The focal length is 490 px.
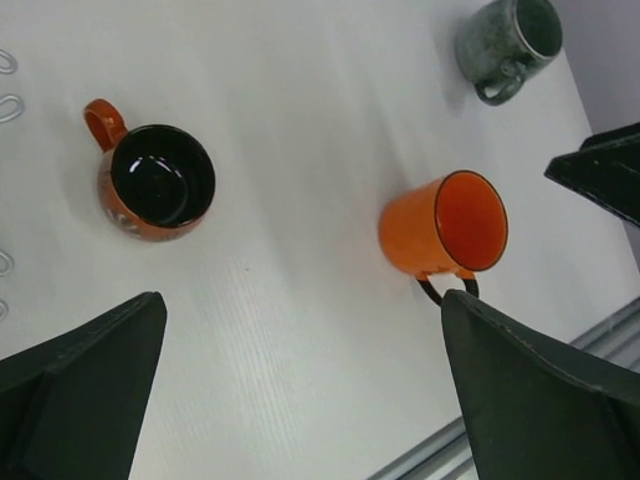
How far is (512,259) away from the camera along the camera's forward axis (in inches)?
22.28

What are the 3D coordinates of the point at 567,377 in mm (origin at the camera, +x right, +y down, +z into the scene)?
(41, 23, 83)

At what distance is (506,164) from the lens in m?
0.59

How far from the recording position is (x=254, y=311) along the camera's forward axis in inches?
15.90

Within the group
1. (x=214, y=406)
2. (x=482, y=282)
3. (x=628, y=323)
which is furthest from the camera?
(x=628, y=323)

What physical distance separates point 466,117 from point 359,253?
22.5cm

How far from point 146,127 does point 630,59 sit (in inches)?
26.08

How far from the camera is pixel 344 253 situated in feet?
1.50

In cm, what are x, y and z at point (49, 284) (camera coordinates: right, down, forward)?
(-19.1, 3.1, 33.2)

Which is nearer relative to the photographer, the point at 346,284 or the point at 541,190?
the point at 346,284

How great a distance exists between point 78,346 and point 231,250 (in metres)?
0.31

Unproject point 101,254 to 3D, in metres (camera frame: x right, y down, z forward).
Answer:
(-0.163, 0.011, 0.353)

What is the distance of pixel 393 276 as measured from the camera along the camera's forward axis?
479 mm

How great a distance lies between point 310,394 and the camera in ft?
1.37

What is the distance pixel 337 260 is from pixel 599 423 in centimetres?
38.0

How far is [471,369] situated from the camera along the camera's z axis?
0.12 meters

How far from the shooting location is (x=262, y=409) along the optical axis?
39.5 centimetres

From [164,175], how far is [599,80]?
2.122 feet

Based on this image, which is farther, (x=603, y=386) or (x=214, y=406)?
(x=214, y=406)

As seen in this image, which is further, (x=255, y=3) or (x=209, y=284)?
(x=255, y=3)

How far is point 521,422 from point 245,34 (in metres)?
0.42

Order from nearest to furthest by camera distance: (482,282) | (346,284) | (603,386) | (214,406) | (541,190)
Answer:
(603,386)
(214,406)
(346,284)
(482,282)
(541,190)

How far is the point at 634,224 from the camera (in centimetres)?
27.2
